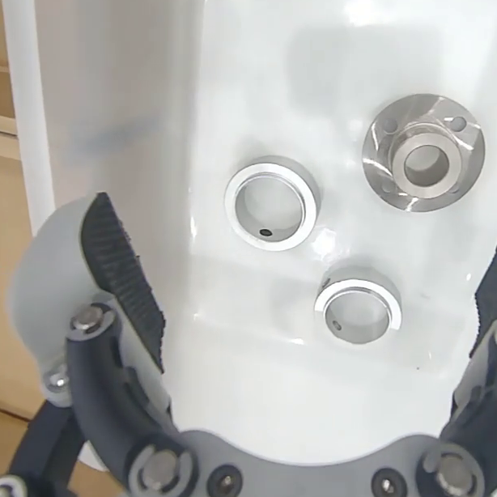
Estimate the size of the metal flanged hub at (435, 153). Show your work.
Physical size ≈ 5.5 cm
Edges: (363, 153), (484, 153)
Size in pixels = 484 - 363 = 121 px
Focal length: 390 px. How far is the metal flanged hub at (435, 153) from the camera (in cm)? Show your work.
Depth = focal length × physical size / size in pixels = 390 × 5.5 / 121 = 17.7 cm
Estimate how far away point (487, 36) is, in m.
0.165
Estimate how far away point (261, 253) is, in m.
0.226
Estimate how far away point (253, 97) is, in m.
0.192
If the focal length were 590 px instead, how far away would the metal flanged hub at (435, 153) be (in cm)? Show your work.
Depth = focal length × physical size / size in pixels = 590 × 5.5 / 121 = 26.8 cm
